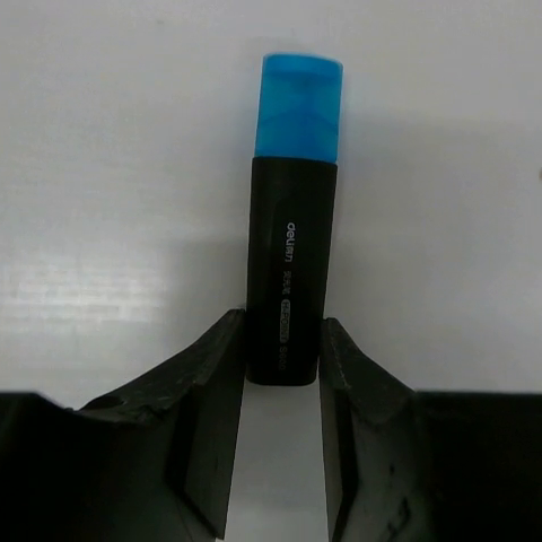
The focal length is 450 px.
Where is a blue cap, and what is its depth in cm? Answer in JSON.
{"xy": [298, 111], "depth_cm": 13.4}
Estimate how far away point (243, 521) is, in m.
0.156
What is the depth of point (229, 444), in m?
0.112
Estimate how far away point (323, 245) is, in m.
0.141
